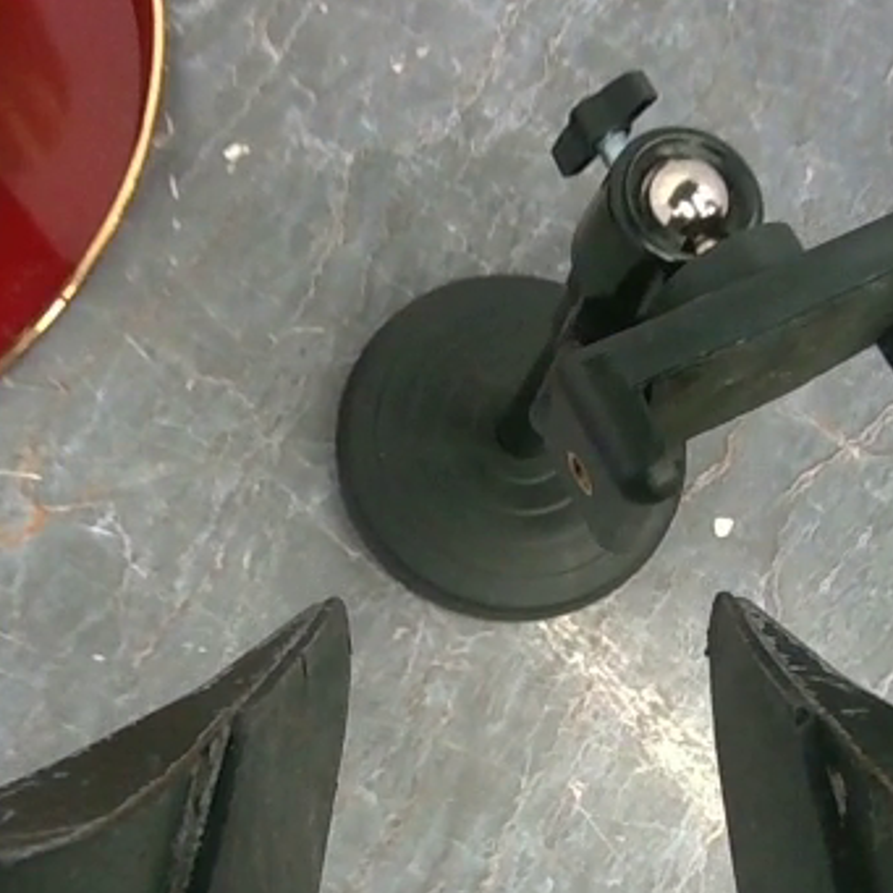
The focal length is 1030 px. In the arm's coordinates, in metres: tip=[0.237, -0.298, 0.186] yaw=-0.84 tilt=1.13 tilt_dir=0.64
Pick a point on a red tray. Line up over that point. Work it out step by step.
Red tray: pixel (40, 9)
Spot straight below the gripper: (438, 694)
Gap right in the picture ≈ -0.134 m
Gap up in the picture ≈ 0.215 m
Picture right, in the arm's axes = (cos(yaw), sin(yaw)) = (cos(-0.84), sin(-0.84)) = (0.667, -0.745)
Picture up, in the arm's axes = (-sin(yaw), cos(yaw)) = (0.745, 0.667)
Move = gap right × picture right + gap up × picture up = -0.134 × (0.667, -0.745) + 0.215 × (0.745, 0.667) = (0.071, 0.243) m
New position = tip + move = (0.237, -0.298) + (0.071, 0.243) = (0.308, -0.055) m
Length of the move = √(0.071² + 0.243²) = 0.253 m
Lined up before moving (within 0.02 m)? 0.253 ≥ 0.02, so no
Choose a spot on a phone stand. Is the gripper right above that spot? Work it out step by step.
Phone stand: pixel (522, 456)
Spot straight below the gripper: (438, 694)
Gap right in the picture ≈ 0.022 m
Gap up in the picture ≈ 0.070 m
Picture right, in the arm's axes = (cos(yaw), sin(yaw)) = (cos(-0.84), sin(-0.84)) = (0.667, -0.745)
Picture up, in the arm's axes = (-sin(yaw), cos(yaw)) = (0.745, 0.667)
Move = gap right × picture right + gap up × picture up = 0.022 × (0.667, -0.745) + 0.070 × (0.745, 0.667) = (0.067, 0.030) m
New position = tip + move = (0.237, -0.298) + (0.067, 0.030) = (0.304, -0.268) m
Length of the move = √(0.067² + 0.030²) = 0.073 m
Lined up (within 0.02 m)? 0.073 ≥ 0.02, so no
